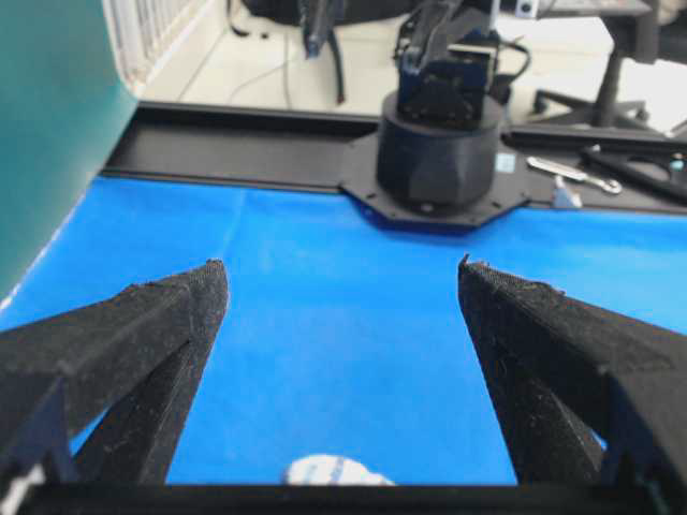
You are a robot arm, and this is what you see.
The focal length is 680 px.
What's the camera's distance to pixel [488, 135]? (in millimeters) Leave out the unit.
681

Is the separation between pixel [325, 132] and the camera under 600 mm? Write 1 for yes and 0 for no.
0

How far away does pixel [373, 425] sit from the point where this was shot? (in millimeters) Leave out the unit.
496

